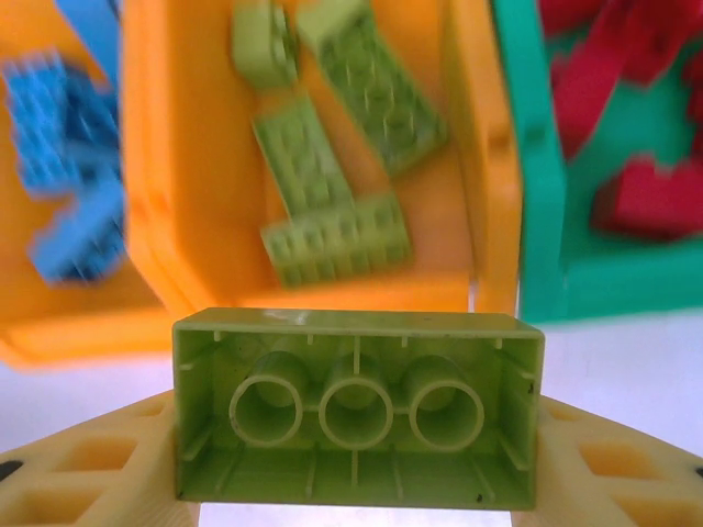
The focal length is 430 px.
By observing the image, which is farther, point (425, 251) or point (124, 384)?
point (124, 384)

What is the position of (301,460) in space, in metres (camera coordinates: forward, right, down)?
(0.078, -0.009, 0.036)

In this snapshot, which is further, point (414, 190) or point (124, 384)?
point (124, 384)

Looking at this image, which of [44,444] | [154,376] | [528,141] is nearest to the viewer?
[44,444]

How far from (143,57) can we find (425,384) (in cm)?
15.5

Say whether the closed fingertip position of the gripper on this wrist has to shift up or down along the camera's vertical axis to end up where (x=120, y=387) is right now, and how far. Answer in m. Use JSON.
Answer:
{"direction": "down", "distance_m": 0.035}

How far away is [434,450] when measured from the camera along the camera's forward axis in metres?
0.079

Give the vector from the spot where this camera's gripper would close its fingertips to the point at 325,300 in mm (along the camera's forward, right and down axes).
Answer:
(73, -11, -19)

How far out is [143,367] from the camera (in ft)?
0.769

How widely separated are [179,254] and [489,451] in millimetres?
117

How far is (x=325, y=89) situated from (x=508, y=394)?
184 mm

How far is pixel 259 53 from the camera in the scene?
197mm

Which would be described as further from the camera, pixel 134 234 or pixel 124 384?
pixel 124 384

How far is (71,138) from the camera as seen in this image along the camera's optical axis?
197mm

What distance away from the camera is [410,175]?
0.204 meters

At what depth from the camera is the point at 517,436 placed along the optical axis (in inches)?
2.80

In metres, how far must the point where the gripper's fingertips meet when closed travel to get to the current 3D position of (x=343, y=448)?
0.014

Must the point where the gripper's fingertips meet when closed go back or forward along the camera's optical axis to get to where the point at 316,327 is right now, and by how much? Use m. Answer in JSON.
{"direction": "back", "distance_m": 0.021}

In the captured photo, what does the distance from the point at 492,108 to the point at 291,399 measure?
0.324 feet

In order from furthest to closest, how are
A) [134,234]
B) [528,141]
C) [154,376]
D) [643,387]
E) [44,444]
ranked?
[154,376] > [643,387] > [134,234] > [528,141] > [44,444]

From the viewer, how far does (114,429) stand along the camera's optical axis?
73 millimetres

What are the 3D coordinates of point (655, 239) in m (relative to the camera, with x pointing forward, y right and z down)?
(0.168, 0.120, -0.009)

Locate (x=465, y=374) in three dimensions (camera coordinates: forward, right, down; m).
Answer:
(0.081, 0.022, 0.021)

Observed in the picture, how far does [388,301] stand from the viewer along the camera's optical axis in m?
0.162

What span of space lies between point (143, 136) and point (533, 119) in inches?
5.10

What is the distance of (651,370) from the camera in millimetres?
177
